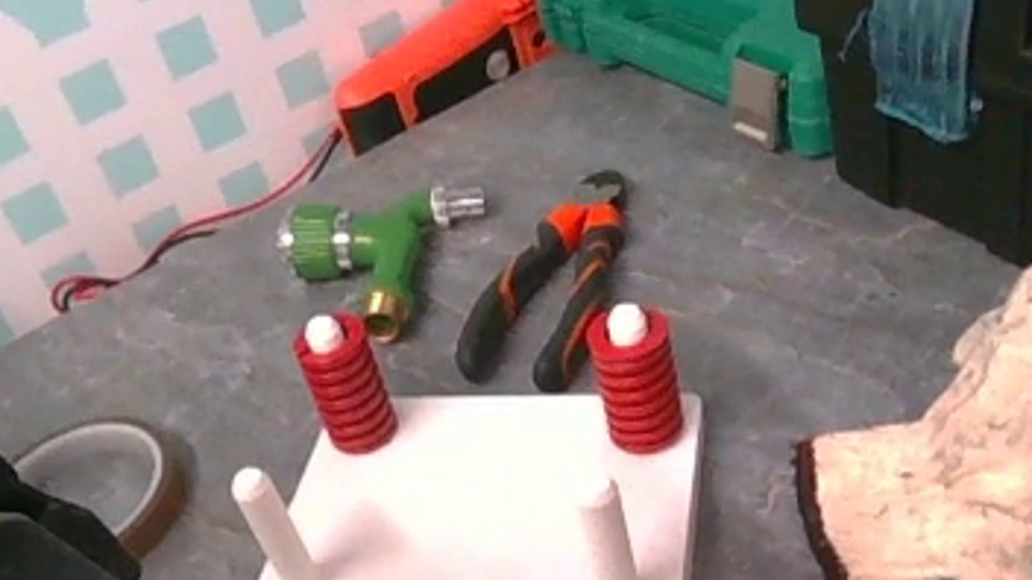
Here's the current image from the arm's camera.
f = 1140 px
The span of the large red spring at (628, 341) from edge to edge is 2.8 centimeters.
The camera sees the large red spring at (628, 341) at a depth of 40.1 centimeters.
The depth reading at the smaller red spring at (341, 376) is 44.4 centimeters.
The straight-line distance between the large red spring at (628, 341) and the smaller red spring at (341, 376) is 11.5 centimeters.
